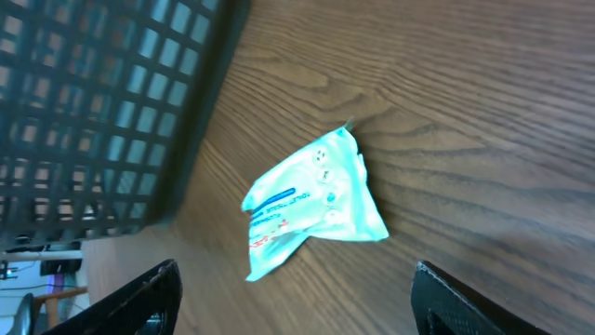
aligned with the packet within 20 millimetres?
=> No.
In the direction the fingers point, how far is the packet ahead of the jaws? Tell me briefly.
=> About 107 millimetres.
